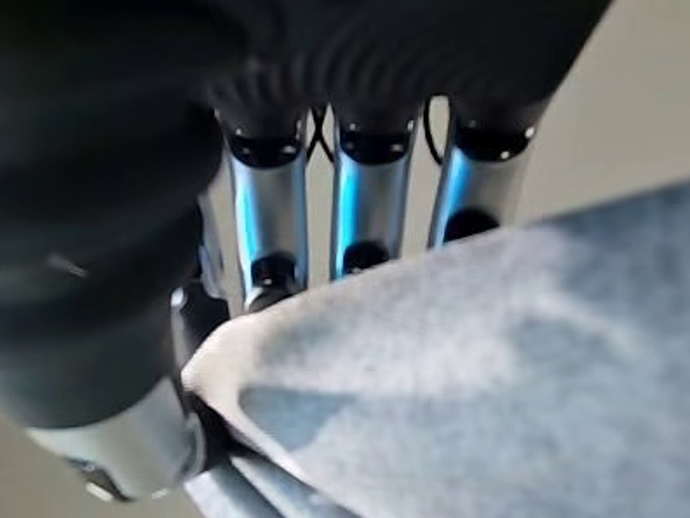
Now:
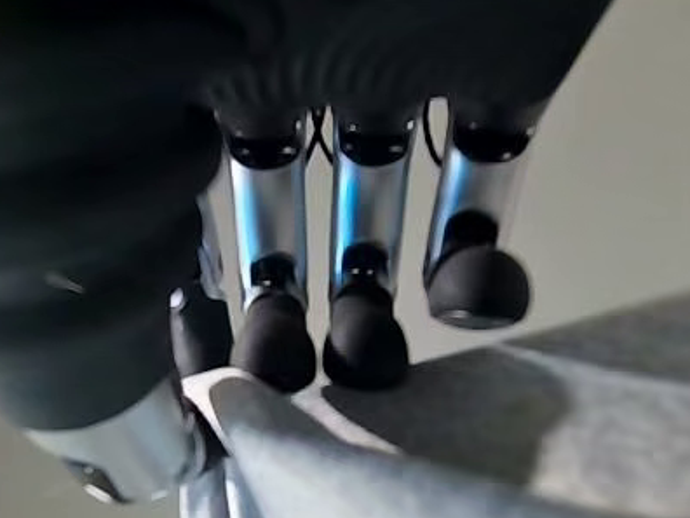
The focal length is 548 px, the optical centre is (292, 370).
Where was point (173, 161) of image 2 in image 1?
on the gripper
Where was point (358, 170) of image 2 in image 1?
on the gripper
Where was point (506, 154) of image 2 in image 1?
on the gripper
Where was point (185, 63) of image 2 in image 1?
on the gripper
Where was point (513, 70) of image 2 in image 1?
on the gripper
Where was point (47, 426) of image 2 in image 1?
on the gripper
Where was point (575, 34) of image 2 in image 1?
on the gripper
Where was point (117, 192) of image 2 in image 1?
on the gripper
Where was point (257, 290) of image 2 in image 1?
on the gripper
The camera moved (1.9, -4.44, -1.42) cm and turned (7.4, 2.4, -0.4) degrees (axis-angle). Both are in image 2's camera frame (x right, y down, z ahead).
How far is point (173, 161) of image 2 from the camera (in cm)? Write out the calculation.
Same point in image 1: it moves with the camera, so can't triangulate
Depth ≈ 6.0 cm
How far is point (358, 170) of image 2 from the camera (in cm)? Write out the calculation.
Same point in image 1: it moves with the camera, so can't triangulate
Depth ≈ 12.9 cm
